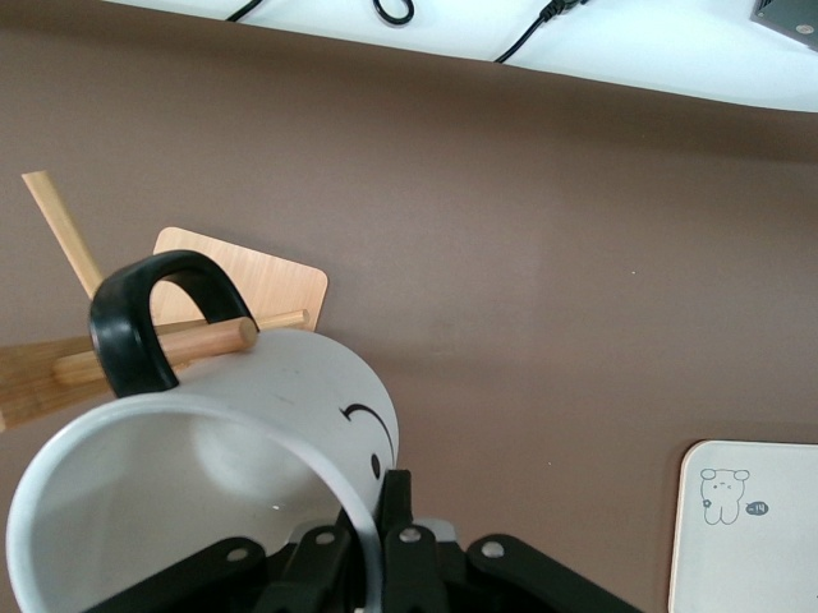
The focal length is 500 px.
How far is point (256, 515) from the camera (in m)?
0.200
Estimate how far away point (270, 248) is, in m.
0.477
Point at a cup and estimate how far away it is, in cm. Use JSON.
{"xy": [274, 437], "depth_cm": 11.9}
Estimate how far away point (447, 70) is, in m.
0.494
